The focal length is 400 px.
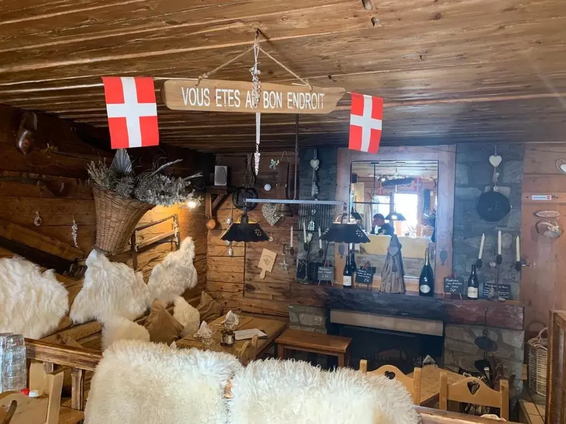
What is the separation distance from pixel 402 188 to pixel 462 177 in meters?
0.57

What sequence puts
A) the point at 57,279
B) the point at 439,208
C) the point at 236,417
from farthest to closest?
1. the point at 439,208
2. the point at 57,279
3. the point at 236,417

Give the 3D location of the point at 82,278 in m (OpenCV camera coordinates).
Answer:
(-1.65, 0.55, 3.29)

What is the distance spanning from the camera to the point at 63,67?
1.93 metres

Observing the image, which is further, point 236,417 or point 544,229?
point 544,229

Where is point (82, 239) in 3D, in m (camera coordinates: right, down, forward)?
(-1.64, 0.23, 3.27)

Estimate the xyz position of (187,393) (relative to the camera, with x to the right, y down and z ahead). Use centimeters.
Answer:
(-41, 77, 170)

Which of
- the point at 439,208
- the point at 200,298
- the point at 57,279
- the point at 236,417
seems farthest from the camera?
the point at 200,298

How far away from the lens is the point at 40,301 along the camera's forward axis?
285 cm

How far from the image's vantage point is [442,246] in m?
3.88

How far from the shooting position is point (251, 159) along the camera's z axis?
4.70 m

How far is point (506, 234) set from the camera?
12.2ft

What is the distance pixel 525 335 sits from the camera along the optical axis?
4164mm

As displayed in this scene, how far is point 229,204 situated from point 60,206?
213 cm

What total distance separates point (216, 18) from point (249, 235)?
2081mm

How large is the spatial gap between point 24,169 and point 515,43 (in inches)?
118

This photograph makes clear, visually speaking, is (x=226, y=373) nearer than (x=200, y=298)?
Yes

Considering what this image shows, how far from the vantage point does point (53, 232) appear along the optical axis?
302 centimetres

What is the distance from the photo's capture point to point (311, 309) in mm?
4168

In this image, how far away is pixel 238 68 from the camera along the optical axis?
6.22 ft

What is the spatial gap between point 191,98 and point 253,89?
0.78 ft

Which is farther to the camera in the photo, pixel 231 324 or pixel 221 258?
pixel 221 258

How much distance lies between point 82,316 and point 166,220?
135 cm
